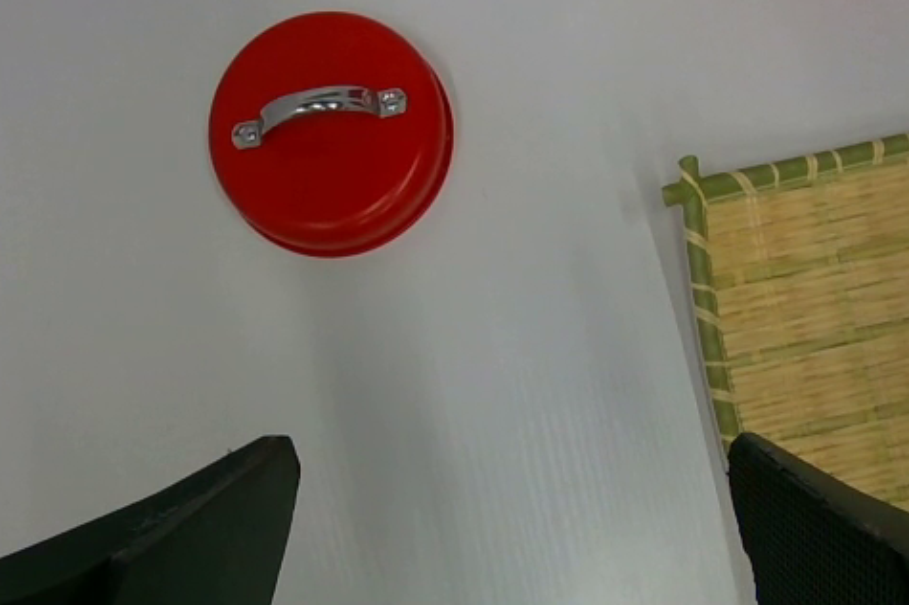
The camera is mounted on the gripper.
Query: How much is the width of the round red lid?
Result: 10.8 cm
